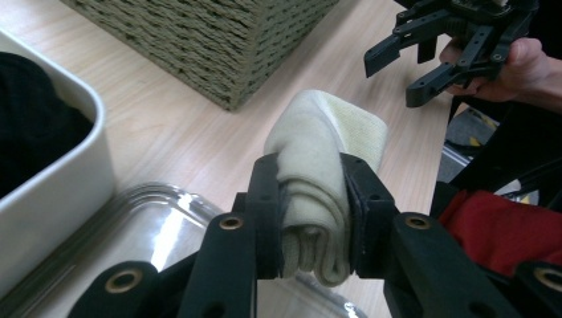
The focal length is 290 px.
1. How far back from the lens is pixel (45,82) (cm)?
13.0 centimeters
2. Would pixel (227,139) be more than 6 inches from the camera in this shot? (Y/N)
Y
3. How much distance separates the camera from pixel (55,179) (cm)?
12.1 centimeters
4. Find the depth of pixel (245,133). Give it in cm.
24.8 centimeters
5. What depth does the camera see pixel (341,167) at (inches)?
3.8 inches
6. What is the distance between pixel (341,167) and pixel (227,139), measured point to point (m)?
0.159 meters
